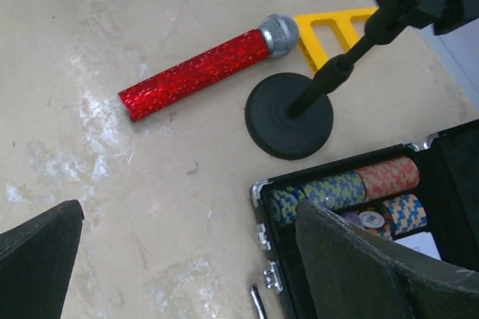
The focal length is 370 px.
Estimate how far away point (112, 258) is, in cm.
41.7
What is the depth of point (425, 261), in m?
0.084
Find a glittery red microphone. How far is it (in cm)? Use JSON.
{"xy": [265, 42], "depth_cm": 43.5}
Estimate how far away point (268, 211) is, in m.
0.401
